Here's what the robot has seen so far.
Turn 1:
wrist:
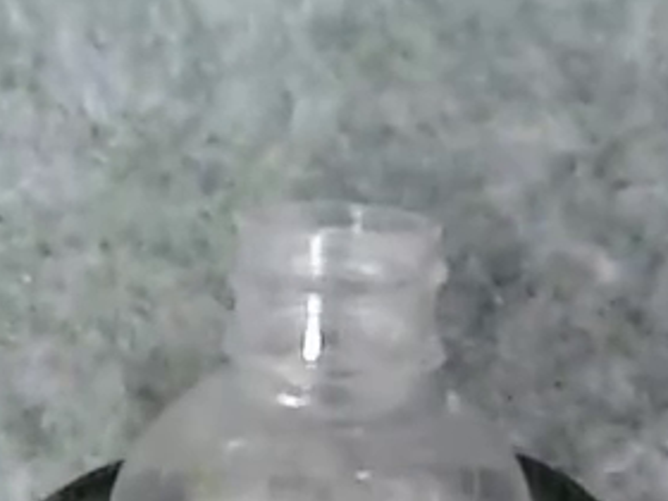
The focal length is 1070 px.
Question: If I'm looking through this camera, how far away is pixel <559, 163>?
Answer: Around 11.4 cm.

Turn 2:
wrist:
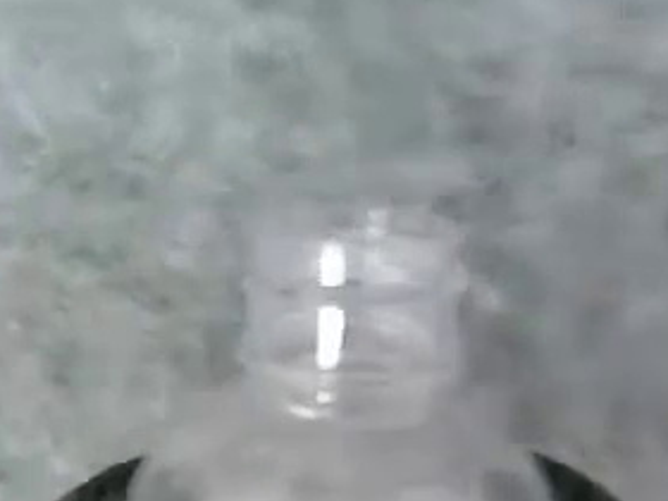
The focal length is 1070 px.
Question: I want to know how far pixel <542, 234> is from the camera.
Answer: Around 12.8 cm.

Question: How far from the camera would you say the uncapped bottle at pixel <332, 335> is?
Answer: Around 11.9 cm.

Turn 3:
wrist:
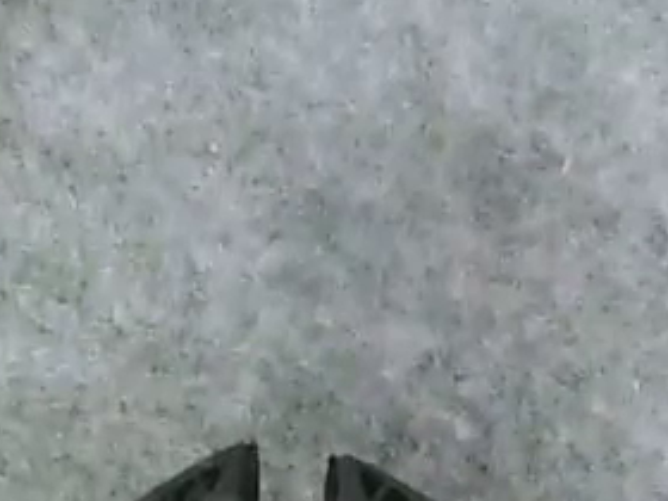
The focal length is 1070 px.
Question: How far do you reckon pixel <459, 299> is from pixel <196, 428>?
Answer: Around 5.0 cm.

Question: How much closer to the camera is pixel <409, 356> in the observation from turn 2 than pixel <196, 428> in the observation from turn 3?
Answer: 4.2 cm.

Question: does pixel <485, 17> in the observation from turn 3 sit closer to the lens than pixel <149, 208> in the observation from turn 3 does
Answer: No.

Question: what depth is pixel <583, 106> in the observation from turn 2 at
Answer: Around 12.4 cm.

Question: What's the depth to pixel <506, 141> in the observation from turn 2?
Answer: Around 12.5 cm.

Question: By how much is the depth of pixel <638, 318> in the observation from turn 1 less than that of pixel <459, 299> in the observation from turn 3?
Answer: 6.3 cm.

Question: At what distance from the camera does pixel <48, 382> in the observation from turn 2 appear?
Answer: Around 13.1 cm.

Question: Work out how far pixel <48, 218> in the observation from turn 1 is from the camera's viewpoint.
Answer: Around 11.5 cm.

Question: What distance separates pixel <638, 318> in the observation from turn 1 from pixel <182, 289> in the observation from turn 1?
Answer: Around 5.0 cm.

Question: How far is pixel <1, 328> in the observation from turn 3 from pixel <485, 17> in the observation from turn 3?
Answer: Around 10.3 cm.

